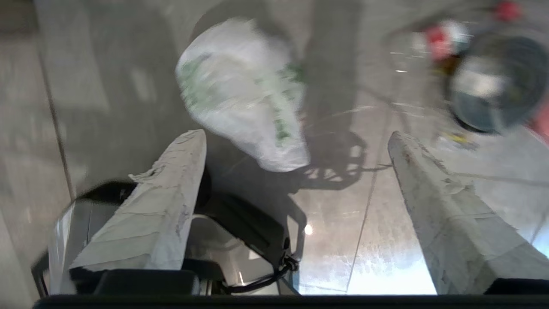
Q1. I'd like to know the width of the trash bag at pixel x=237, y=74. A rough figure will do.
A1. Looks like 23 centimetres.

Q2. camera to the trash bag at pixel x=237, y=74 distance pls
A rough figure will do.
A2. About 44 centimetres.

